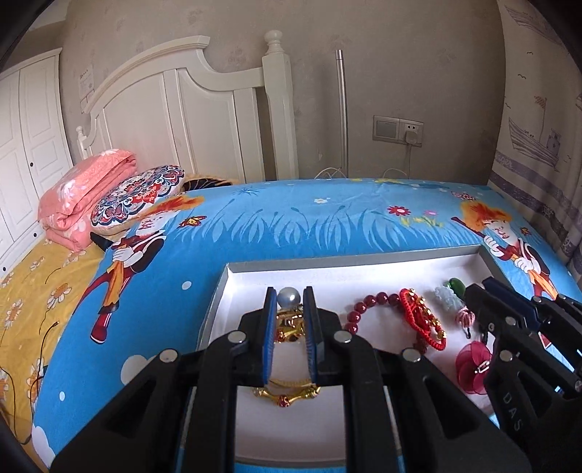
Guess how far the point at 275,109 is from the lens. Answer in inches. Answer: Approx. 24.9 in.
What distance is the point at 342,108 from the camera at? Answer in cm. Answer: Approx. 56.6 cm.
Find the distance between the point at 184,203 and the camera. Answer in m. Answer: Approx. 0.398 m.
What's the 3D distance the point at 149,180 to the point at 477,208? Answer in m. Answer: Approx. 0.863 m.
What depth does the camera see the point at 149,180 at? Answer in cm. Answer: Approx. 59.2 cm.
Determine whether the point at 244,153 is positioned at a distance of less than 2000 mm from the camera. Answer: Yes.
